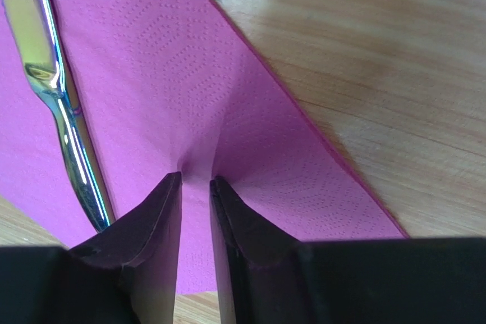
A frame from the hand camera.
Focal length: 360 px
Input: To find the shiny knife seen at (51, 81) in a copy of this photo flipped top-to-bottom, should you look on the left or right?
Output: Left.
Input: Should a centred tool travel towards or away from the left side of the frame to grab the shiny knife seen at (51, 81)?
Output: Towards.
